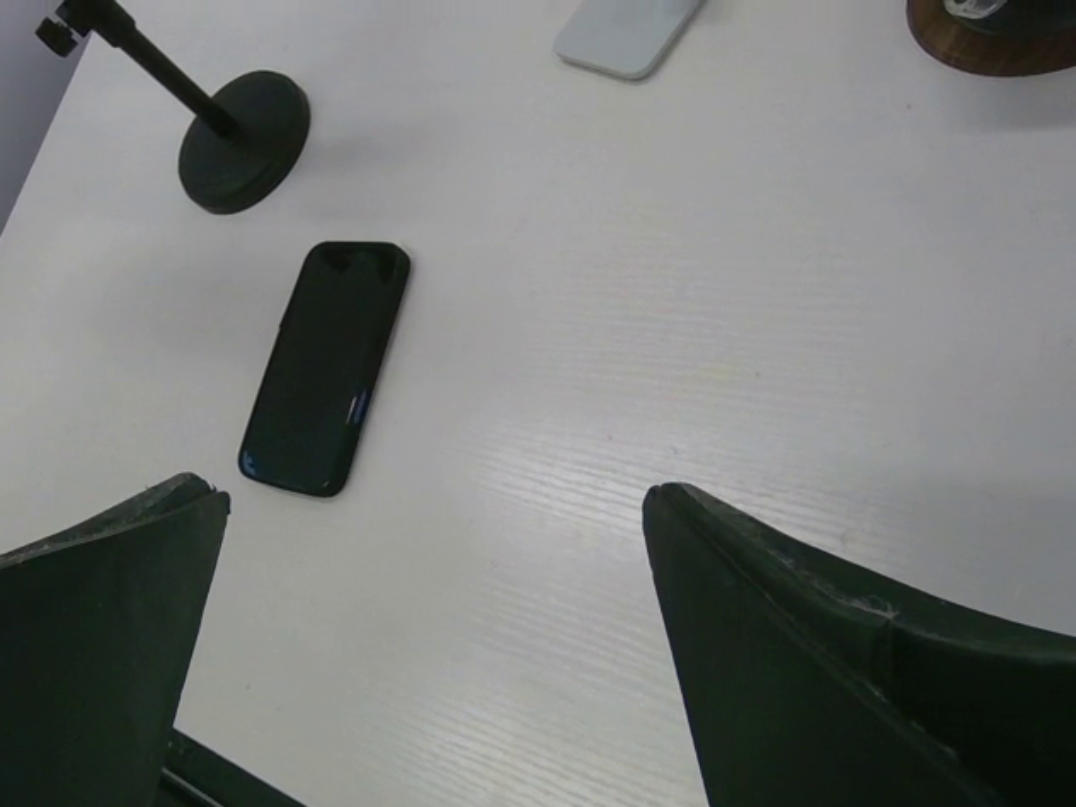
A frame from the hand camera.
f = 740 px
### Sweeping a ruler's edge bottom-to-top across the picture, which object does it meet first, the black phone seen at (x=315, y=390) or the black round disc seen at (x=230, y=169)?
the black phone

### Which half of the picture would contain the black phone seen at (x=315, y=390), right or left, after a flip that keeps the left and right edges where they are?
left

### A vertical line starts at the photo's centre and slides sideways. To reach a side edge without ever crossing the black phone seen at (x=315, y=390), which way should it slide, left or right?
right

### To hold on to the black round disc seen at (x=230, y=169) for as long as possible while panning, which way should the camera go, left or right?
left

